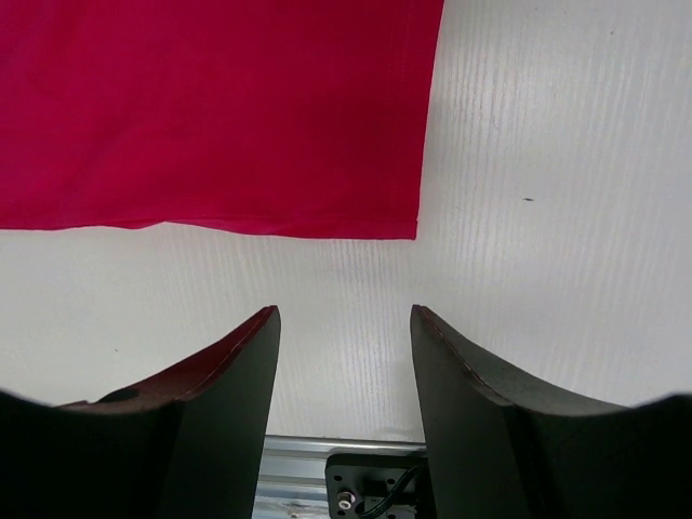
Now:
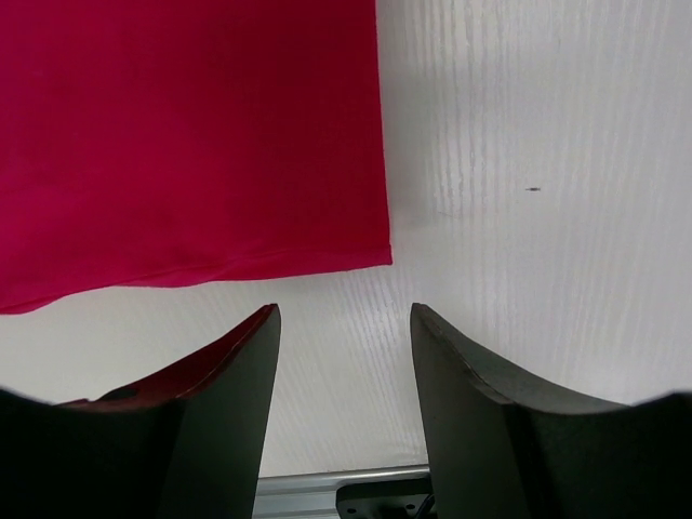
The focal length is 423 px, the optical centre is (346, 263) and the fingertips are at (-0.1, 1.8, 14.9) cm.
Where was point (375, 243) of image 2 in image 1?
[406, 220]
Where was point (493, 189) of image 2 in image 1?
[498, 194]
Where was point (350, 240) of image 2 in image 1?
[387, 214]
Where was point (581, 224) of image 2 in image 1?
[562, 233]
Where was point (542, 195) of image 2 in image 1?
[534, 205]
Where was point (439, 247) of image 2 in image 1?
[451, 233]
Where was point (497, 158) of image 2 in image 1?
[504, 172]
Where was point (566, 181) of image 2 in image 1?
[553, 197]
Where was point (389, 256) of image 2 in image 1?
[415, 232]
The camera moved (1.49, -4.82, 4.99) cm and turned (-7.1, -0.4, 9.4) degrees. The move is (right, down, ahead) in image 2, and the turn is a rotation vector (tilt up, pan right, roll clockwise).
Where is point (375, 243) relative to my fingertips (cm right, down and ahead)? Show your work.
In image 1: (406, 220)
Lens distortion: small
With the camera's turn undone = (406, 220) rotated by (7.1, 0.4, -9.4) degrees = (398, 156)
Shift in y = 156 - 243 = -87 px
Pixels from centre = 156 - 263 = -107 px
Depth = (focal length * move down - pixels from centre * move ahead) / shift = (423 * (-4.82) - (-107) * 4.99) / (-87) = (-2038.86 - (-533.93)) / (-87) = -1504.93 / (-87) = 17.3 cm
Right of the camera = (x - centre x) * depth / focal length = (375 - 346) * 17.3 / 423 = 1.2 cm
Down from the camera = (y - centre y) * depth / focal length = (243 - 263) * 17.3 / 423 = -0.8 cm
From the fingertips = (right, down, depth) - fingertips = (1.2, -0.8, 17.3) - (-0.1, 1.8, 14.9) = (1.3, -2.6, 2.4) cm
Would the fingertips close on that exact spot? no
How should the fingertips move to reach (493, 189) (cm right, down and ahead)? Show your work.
In image 1: (498, 194)
Lens distortion: small
With the camera's turn undone = (498, 194) rotated by (7.1, 0.4, -9.4) degrees = (488, 113)
Shift in y = 113 - 189 = -76 px
Pixels from centre = 113 - 263 = -150 px
Depth = (focal length * move down - pixels from centre * move ahead) / shift = (423 * (-4.82) - (-150) * 4.99) / (-76) = (-2038.86 - (-748.5)) / (-76) = -1290.36 / (-76) = 17.0 cm
Right of the camera = (x - centre x) * depth / focal length = (493 - 346) * 17.0 / 423 = 5.9 cm
Down from the camera = (y - centre y) * depth / focal length = (189 - 263) * 17.0 / 423 = -3.0 cm
From the fingertips = (right, down, depth) - fingertips = (5.9, -3.0, 17.0) - (-0.1, 1.8, 14.9) = (6.0, -4.8, 2.1) cm
Would the fingertips close on that exact spot? no
